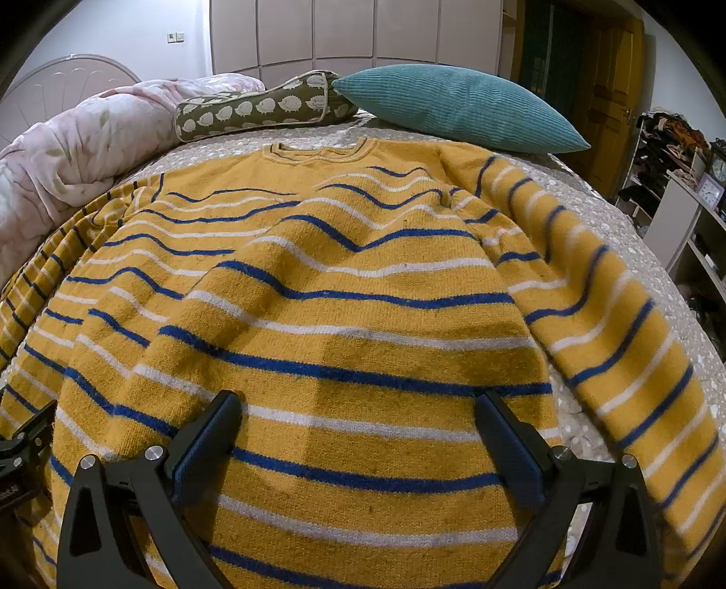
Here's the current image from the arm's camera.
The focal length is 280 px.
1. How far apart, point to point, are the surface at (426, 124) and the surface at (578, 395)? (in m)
0.434
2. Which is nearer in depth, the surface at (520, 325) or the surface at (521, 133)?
surface at (520, 325)
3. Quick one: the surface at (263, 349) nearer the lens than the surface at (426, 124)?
yes
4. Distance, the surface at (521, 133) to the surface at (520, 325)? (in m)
0.398
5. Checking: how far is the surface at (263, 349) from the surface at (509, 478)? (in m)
0.110
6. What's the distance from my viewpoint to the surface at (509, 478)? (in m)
0.072
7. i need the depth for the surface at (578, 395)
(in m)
0.104
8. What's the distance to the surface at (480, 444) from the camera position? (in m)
0.091
